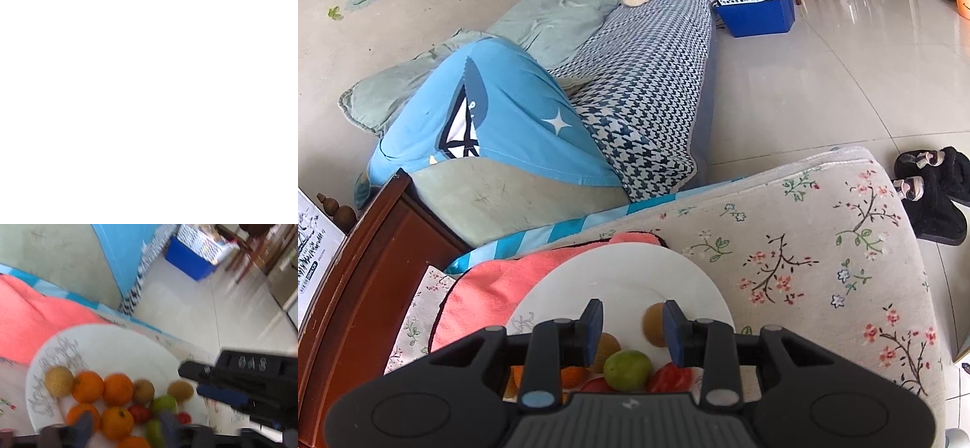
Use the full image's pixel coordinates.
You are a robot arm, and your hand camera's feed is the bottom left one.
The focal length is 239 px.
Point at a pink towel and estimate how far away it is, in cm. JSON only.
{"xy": [9, 322], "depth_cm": 23.9}
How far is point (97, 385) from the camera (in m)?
0.216
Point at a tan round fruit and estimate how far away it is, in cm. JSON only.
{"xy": [59, 382], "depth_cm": 20.3}
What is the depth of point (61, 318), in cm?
27.9
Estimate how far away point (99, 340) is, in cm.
28.4
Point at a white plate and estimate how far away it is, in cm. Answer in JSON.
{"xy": [115, 348], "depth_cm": 29.1}
